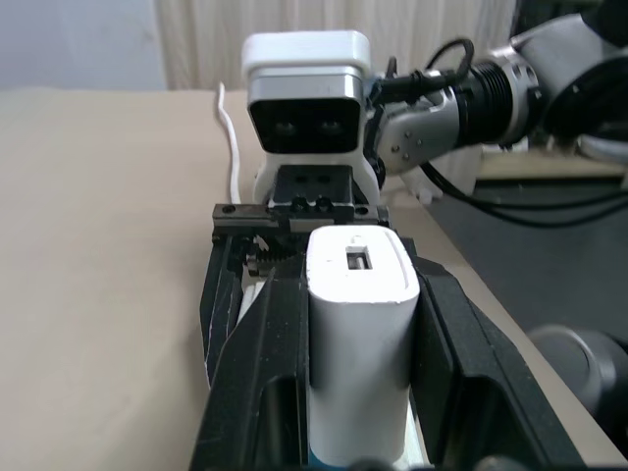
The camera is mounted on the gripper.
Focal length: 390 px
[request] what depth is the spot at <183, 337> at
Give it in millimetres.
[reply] 172 mm
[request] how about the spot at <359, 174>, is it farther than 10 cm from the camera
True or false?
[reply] true
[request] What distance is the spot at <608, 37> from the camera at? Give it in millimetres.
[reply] 238 mm
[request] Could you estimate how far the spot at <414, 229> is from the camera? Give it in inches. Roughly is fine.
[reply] 10 in
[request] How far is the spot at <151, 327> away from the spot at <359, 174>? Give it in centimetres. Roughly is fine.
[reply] 12 cm
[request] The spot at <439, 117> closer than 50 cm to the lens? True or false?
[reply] true
